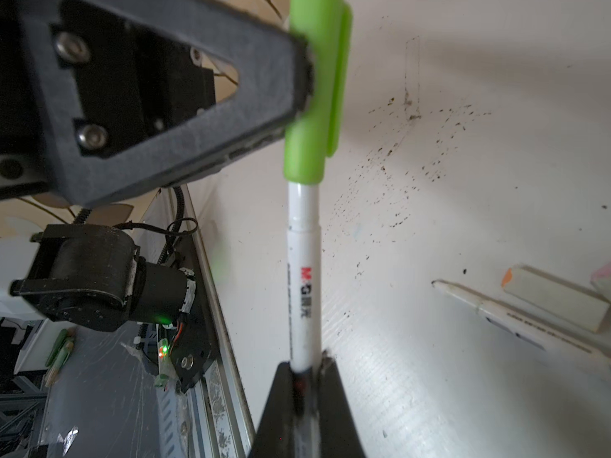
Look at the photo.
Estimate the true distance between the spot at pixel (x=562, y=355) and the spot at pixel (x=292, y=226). 5.5 in
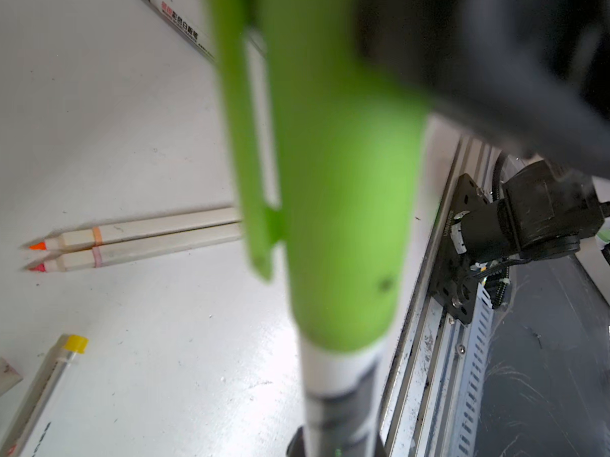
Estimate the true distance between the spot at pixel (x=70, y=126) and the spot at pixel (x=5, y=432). 6.2 in
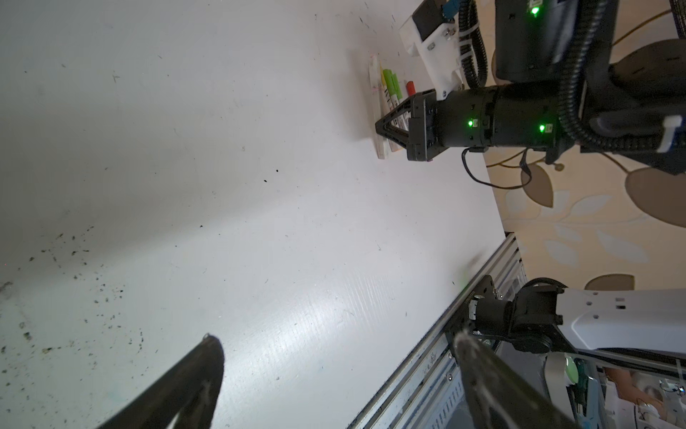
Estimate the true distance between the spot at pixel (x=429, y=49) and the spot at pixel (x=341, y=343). 12.8 in
